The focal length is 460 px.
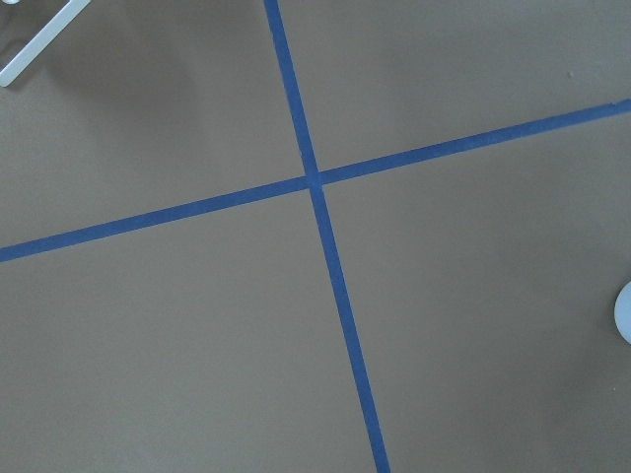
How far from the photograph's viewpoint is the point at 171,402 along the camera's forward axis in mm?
343

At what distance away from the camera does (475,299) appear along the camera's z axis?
0.346m

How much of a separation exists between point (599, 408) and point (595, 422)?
0.036 ft

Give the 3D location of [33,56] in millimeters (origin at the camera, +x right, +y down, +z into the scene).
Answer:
(-206, -133, 332)

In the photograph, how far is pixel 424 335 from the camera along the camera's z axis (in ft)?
1.135

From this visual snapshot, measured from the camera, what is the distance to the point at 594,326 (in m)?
0.348

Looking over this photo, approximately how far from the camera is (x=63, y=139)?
0.336 m

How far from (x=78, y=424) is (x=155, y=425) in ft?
0.188

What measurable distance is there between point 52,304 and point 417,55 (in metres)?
0.328

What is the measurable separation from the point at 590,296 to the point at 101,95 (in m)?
0.395

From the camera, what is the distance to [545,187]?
1.132ft

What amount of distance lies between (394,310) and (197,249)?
15.4 cm

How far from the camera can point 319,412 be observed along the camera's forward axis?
34.5cm

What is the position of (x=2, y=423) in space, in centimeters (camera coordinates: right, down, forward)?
(-23.5, 13.8, 34.0)

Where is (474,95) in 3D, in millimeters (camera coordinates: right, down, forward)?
(118, -108, 342)

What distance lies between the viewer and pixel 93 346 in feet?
1.117

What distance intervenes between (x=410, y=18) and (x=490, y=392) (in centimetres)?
28.8

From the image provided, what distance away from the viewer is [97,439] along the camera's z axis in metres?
0.342
